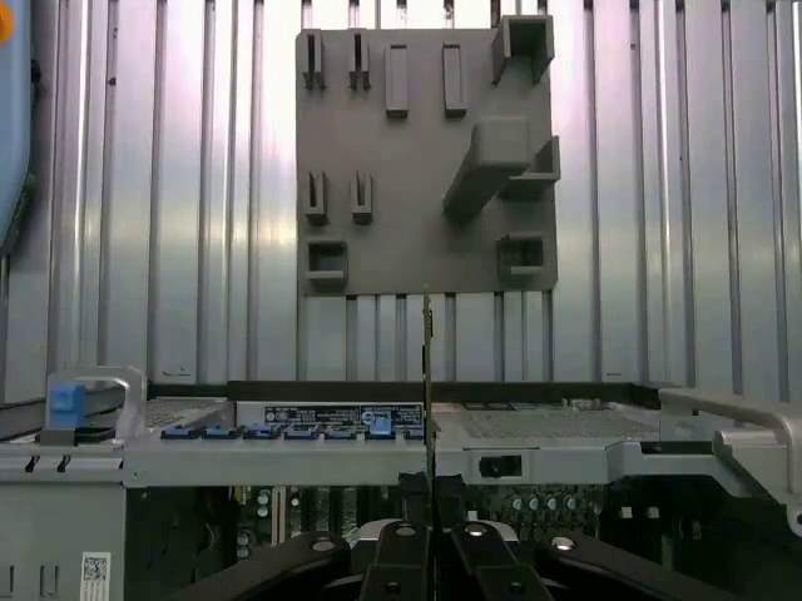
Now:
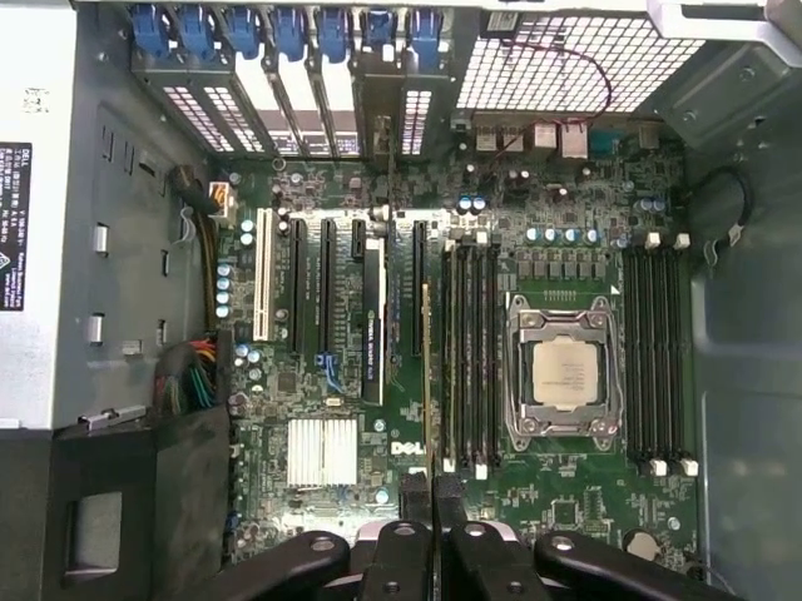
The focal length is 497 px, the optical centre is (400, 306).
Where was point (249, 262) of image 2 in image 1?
[266, 531]
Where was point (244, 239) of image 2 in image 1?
[261, 512]
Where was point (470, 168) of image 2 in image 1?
hidden
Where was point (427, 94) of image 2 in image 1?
hidden
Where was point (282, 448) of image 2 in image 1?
out of view
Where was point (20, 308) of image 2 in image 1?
out of view
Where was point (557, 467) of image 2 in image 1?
out of view
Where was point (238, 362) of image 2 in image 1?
out of view
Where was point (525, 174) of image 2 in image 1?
hidden
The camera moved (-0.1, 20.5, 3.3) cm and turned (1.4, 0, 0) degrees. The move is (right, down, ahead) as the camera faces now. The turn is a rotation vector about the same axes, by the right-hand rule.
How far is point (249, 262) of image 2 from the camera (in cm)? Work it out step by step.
Same point in image 1: (266, 531)
Lens distortion: small
With the camera's turn undone = (266, 531) rotated by (-1.4, 0, 0) degrees = (264, 546)
Disparity in y = 546 − 262 = 284 px
Pixels from centre = 546 − 306 = 240 px
Depth = (focal length × move down − pixels from centre × move ahead) / disparity = (497 × 20.5 − 240 × 3.3) / 284 = (10188.5 − 792) / 284 = 9396.5 / 284 = 33.1 cm
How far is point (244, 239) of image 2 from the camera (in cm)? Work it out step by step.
Same point in image 1: (261, 512)
Lens distortion: small
With the camera's turn undone = (261, 512) rotated by (-1.4, 0, 0) degrees = (260, 526)
Disparity in y = 526 − 239 = 287 px
Pixels from centre = 526 − 306 = 220 px
Depth = (focal length × move down − pixels from centre × move ahead) / disparity = (497 × 20.5 − 220 × 3.3) / 287 = (10188.5 − 726) / 287 = 9462.5 / 287 = 33.0 cm
